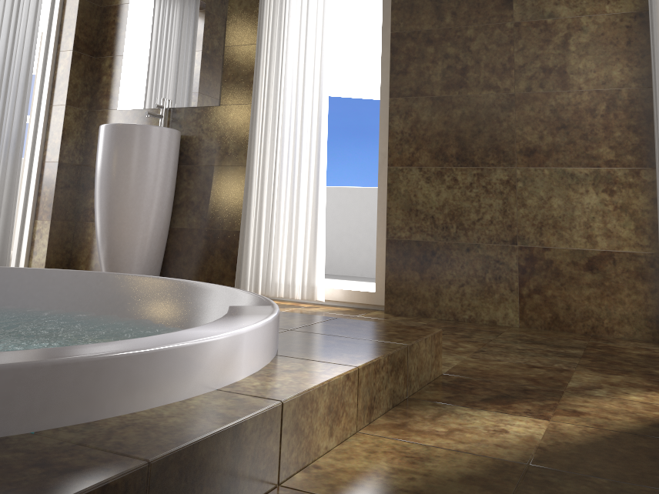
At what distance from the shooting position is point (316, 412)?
1293 millimetres

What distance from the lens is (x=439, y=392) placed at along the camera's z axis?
1863 millimetres

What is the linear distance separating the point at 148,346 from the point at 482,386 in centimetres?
112

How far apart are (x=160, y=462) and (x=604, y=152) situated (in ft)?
8.65

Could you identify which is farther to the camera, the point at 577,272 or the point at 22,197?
the point at 22,197

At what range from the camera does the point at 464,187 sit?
3.25 m

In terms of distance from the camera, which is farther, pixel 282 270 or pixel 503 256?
pixel 282 270

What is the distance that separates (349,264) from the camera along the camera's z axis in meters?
6.29

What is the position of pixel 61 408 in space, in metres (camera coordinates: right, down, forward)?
(-0.36, 0.21, 0.97)

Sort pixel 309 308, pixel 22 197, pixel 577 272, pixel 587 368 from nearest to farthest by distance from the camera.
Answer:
pixel 587 368 < pixel 577 272 < pixel 309 308 < pixel 22 197

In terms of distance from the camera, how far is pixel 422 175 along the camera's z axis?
334 centimetres

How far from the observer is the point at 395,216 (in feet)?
11.2

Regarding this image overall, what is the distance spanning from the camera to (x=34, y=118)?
13.4ft

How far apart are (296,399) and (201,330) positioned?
215 millimetres

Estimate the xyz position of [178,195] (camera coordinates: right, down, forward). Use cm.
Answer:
(-88, -29, 394)

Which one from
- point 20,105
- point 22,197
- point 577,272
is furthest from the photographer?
point 22,197

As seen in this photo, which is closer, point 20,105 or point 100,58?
point 20,105

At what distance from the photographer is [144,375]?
107 cm

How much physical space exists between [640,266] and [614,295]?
0.54ft

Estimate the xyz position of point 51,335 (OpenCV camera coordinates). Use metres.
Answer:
(-0.75, 0.23, 1.90)

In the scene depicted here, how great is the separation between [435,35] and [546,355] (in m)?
1.65

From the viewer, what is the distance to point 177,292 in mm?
2243

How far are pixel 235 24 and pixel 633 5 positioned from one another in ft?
7.06
